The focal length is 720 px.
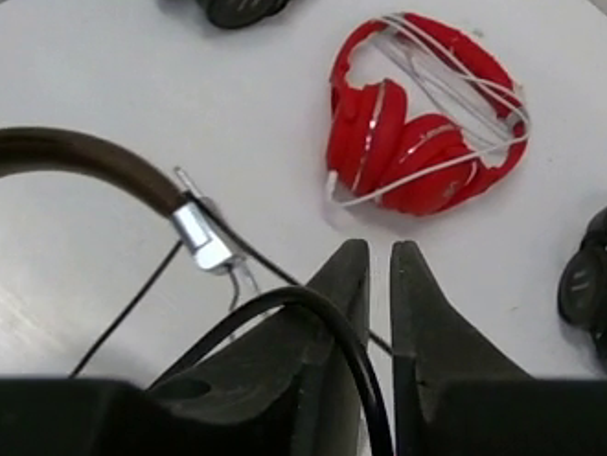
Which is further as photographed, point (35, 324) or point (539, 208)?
point (539, 208)

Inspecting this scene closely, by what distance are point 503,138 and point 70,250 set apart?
1.208 ft

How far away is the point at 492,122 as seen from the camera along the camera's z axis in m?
0.640

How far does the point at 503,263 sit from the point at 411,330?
52.5 centimetres

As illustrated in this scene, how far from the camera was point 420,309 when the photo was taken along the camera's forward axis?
4.01 inches

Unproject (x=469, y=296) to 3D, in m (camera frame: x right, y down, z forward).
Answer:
(0.135, 0.056, 0.579)

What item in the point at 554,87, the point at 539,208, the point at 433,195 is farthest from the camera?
the point at 554,87

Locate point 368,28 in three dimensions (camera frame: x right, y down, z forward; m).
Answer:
(0.056, -0.171, 0.606)

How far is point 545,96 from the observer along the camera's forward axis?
66.9cm

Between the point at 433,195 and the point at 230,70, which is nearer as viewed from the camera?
the point at 433,195

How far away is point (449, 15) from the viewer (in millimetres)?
671

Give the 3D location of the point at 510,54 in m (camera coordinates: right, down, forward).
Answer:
(0.201, -0.169, 0.675)

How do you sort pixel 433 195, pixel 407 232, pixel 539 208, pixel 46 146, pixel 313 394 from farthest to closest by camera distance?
pixel 539 208
pixel 407 232
pixel 433 195
pixel 46 146
pixel 313 394

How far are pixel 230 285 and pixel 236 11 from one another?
0.219m

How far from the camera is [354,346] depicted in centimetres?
9.2

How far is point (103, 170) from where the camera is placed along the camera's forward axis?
0.268m

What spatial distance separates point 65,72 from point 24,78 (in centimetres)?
2.8

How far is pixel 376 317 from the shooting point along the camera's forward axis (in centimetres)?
10.0

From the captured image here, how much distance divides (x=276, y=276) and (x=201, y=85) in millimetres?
165

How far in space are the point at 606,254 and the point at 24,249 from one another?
42.8 centimetres

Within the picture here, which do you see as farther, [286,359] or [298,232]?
[298,232]

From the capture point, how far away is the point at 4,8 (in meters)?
0.561

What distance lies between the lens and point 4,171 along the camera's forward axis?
0.909ft
